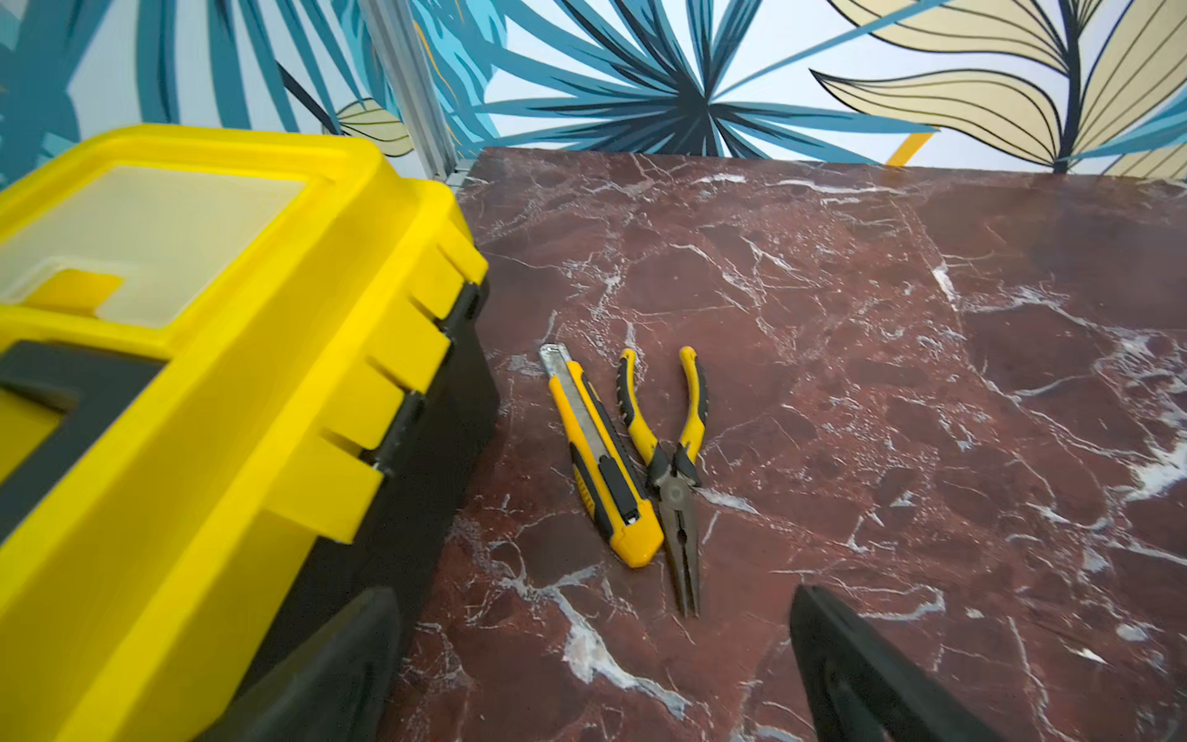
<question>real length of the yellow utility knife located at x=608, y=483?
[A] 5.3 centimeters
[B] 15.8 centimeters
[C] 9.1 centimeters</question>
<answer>B</answer>
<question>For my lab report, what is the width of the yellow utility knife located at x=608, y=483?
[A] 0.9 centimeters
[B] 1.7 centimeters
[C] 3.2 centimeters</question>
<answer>C</answer>
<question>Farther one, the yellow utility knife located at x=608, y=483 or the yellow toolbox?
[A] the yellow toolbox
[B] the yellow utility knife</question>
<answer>B</answer>
